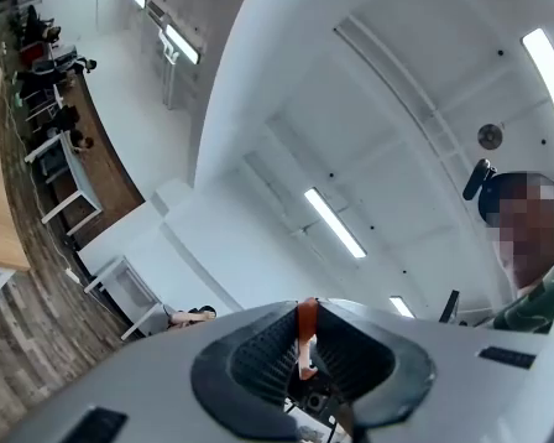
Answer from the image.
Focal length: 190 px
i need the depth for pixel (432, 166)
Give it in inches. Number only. 62.5
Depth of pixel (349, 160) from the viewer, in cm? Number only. 240.4
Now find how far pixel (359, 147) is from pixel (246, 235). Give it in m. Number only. 2.355
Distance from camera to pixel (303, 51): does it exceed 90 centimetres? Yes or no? Yes.
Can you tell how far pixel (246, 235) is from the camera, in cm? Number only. 338.3
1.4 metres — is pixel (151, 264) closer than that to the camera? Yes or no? No.
